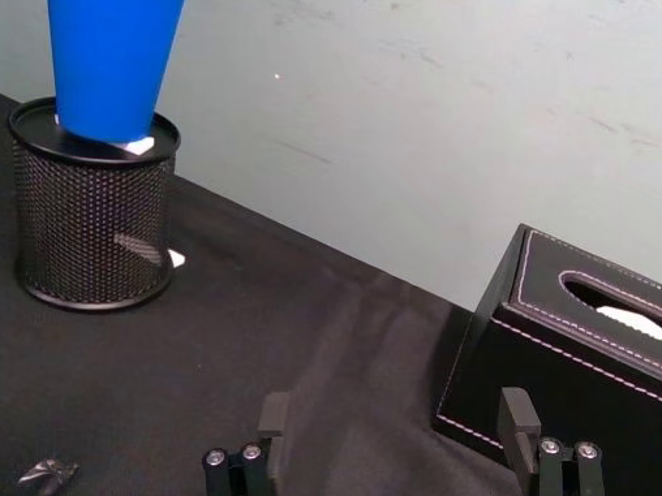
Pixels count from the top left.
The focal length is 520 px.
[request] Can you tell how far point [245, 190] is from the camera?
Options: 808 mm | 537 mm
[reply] 808 mm
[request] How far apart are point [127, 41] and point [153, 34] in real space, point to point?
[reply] 12 mm.
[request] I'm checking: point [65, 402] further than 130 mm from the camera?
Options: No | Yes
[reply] Yes
